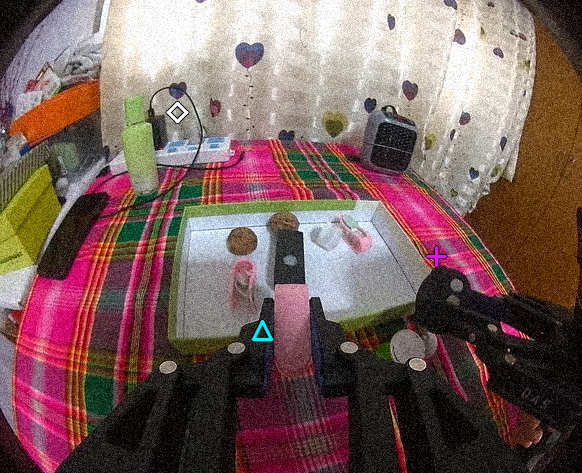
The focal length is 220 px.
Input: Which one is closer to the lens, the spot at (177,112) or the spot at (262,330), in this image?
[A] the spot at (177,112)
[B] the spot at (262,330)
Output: B
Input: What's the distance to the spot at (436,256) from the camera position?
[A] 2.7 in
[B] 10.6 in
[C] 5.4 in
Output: B
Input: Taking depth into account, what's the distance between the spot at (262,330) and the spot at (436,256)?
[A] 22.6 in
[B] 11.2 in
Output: B
